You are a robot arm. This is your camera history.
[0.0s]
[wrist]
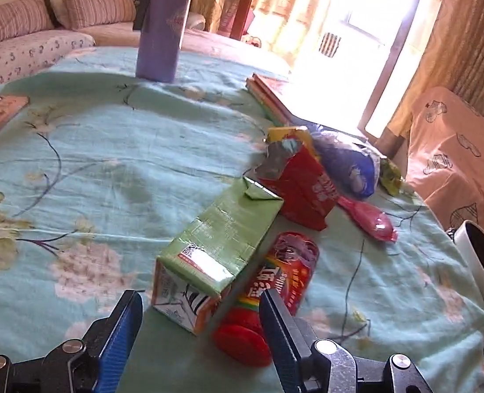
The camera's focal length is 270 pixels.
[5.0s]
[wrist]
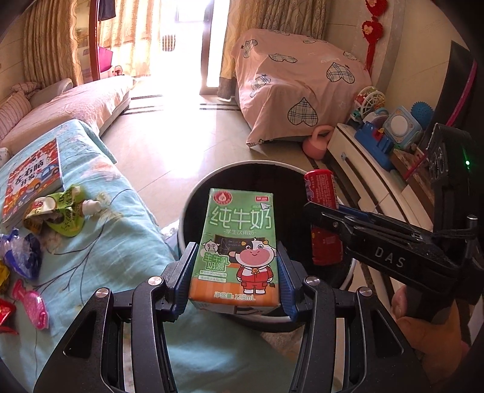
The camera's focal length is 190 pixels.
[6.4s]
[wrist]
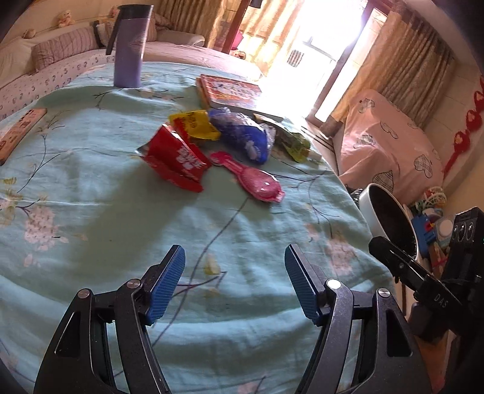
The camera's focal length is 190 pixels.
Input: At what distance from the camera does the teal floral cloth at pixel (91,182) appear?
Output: 6.3 inches from the camera.
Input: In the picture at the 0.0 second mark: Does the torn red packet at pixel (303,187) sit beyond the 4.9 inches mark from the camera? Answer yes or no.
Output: Yes
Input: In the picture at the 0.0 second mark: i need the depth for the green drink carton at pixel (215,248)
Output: It's about 4.9 inches away.
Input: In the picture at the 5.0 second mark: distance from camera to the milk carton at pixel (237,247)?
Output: 4.1 inches from the camera.
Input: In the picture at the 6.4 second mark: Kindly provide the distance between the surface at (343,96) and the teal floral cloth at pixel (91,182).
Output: It comes to 86.9 inches.
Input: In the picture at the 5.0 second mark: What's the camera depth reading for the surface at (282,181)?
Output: Close to 10.4 inches.
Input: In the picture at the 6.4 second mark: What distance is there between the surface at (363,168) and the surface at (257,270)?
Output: roughly 48.3 inches
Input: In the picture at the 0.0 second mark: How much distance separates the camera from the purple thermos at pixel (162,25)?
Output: The purple thermos at pixel (162,25) sits about 12.1 inches away.
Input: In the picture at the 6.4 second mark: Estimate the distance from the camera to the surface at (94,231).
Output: I'd say 5.3 inches.
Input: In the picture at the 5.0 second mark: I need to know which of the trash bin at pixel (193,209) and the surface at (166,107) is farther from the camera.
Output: The surface at (166,107) is further away.
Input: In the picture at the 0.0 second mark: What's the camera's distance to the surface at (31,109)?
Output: Roughly 9.8 inches.
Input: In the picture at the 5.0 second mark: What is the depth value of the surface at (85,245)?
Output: I'd estimate 6.5 inches.
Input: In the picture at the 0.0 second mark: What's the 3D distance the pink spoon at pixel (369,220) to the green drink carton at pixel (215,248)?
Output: Around 7.6 inches, point to point.
